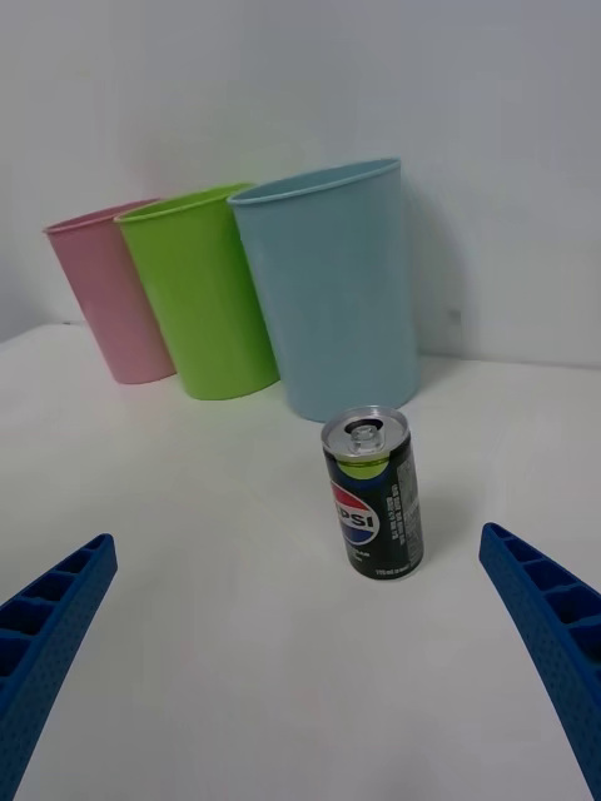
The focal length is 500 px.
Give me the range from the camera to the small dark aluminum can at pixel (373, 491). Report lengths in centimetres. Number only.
28.1
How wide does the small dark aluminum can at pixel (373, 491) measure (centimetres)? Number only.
5.1
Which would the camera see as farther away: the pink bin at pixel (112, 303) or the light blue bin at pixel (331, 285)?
pink bin
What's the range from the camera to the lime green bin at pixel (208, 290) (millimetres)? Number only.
525
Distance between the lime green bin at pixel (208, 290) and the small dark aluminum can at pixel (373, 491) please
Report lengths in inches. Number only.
12.9
